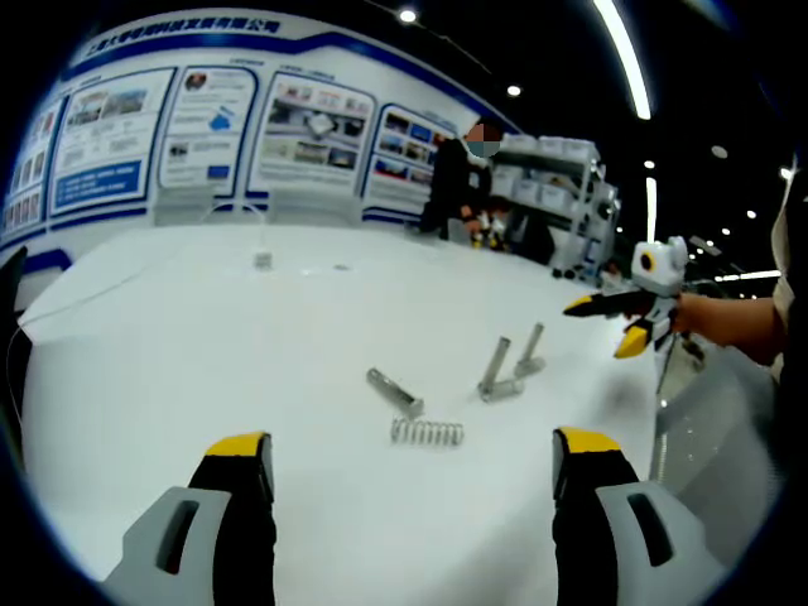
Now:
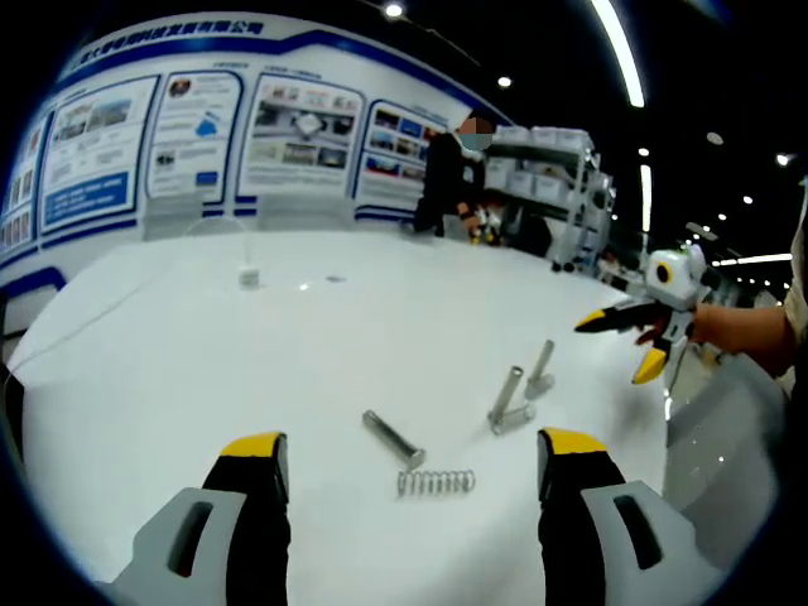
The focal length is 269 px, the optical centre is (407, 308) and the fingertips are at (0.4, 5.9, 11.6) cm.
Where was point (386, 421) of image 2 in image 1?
[389, 377]
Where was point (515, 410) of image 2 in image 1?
[504, 382]
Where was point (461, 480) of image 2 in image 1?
[450, 433]
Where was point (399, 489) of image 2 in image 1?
[393, 436]
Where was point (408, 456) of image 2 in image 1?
[407, 404]
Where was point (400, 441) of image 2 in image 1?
[401, 391]
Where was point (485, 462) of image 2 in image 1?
[475, 422]
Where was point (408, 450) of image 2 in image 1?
[408, 398]
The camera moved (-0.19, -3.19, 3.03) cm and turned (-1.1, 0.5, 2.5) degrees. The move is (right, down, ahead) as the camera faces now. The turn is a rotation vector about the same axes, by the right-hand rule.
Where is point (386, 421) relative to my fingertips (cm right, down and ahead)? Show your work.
Match in image 1: (389, 377)
Lens distortion: too large to triangulate
Depth by eye ≈ 21.0 cm
Right of the camera ≈ -1.7 cm
Down from the camera ≈ 9.5 cm
From the fingertips = (right, down, depth) − fingertips = (-1.7, 9.5, 21.0) − (0.4, 5.9, 11.6) = (-2.1, 3.6, 9.4) cm
Would the fingertips close on that exact spot? no
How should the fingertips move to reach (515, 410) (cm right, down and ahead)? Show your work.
Match in image 1: (504, 382)
Lens distortion: too large to triangulate
Depth by eye ≈ 22.8 cm
Right of the camera ≈ 10.3 cm
Down from the camera ≈ 9.7 cm
From the fingertips = (right, down, depth) − fingertips = (10.3, 9.7, 22.8) − (0.4, 5.9, 11.6) = (9.9, 3.8, 11.2) cm
Would the fingertips close on that exact spot? no
